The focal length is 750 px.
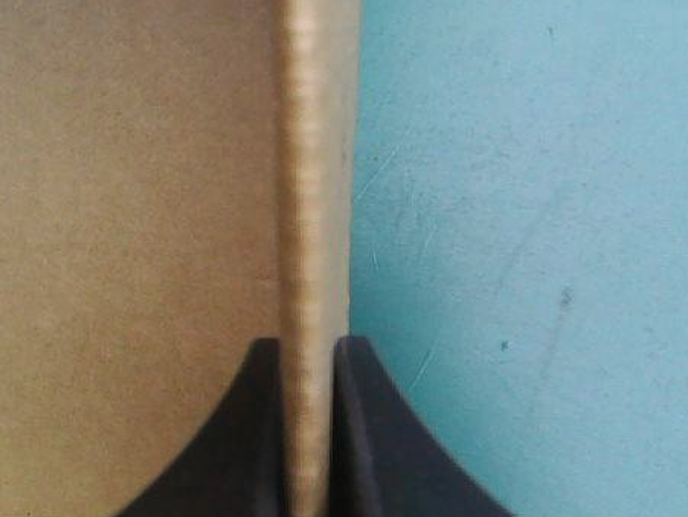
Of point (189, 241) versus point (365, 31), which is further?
point (365, 31)

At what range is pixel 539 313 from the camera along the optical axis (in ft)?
1.245

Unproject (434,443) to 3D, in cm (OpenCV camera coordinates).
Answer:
(1.0, 2.1, 9.1)

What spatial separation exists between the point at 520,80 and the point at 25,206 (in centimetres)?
30.0

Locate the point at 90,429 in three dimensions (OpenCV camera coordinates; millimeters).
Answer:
(-61, 41, 184)

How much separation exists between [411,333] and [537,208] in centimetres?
9.0

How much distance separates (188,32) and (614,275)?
283mm

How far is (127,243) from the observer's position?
169 mm

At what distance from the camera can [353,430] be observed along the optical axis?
0.303 feet

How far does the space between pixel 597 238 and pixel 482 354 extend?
3.18 inches

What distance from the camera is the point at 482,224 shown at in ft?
1.284

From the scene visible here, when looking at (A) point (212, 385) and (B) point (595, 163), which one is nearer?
(A) point (212, 385)

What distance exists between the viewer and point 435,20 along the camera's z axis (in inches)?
16.37

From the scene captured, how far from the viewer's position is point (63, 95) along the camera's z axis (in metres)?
0.159

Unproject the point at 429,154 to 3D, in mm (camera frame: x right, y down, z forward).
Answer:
(46, -56, 402)

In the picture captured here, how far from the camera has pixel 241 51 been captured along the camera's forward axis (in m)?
0.154

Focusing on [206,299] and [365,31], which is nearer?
[206,299]

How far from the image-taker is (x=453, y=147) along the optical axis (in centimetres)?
40.1

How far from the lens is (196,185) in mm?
164

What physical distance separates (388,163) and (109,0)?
26.2 centimetres

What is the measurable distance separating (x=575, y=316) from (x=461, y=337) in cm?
5.5
